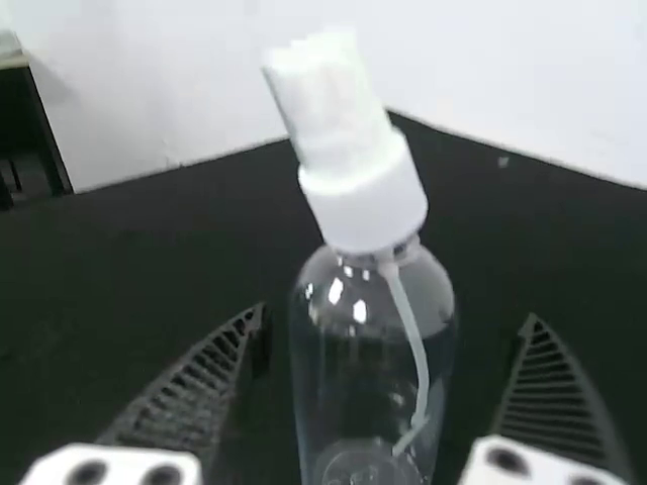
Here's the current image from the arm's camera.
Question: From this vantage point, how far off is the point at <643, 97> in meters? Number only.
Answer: 0.333

